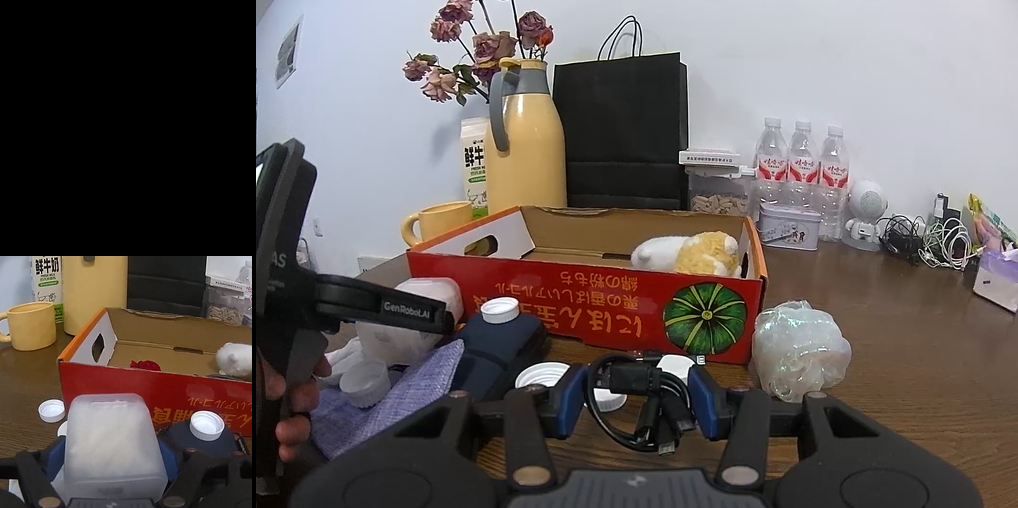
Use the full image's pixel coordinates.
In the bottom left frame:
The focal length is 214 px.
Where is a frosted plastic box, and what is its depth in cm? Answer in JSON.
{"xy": [114, 442], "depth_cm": 12.5}
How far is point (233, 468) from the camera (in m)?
0.075
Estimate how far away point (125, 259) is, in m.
0.368
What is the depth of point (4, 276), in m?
0.612
